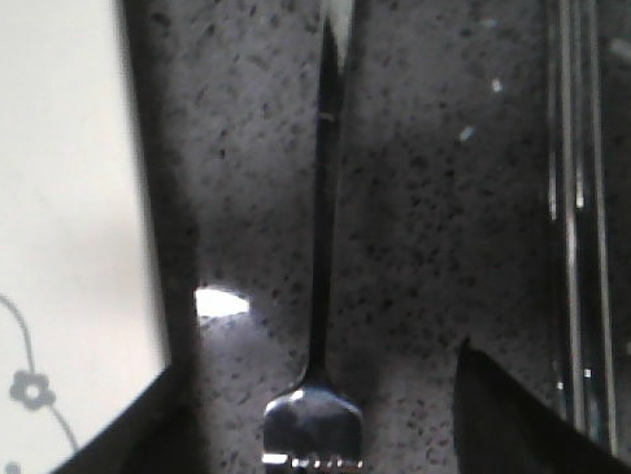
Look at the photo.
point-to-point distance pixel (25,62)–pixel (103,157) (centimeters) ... 3
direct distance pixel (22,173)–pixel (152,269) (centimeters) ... 4
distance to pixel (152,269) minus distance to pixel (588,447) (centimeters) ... 8
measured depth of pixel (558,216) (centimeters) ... 15
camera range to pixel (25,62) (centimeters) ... 15
